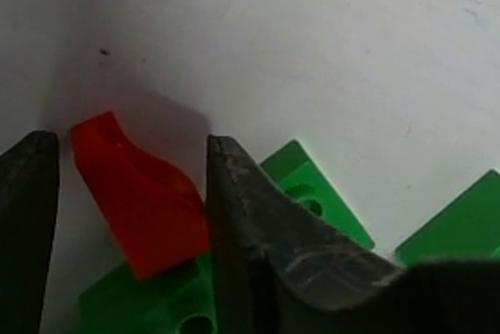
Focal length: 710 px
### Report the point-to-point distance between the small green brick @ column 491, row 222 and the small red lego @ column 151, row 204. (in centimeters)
Approximately 8.2cm

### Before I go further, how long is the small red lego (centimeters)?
Approximately 3.5cm

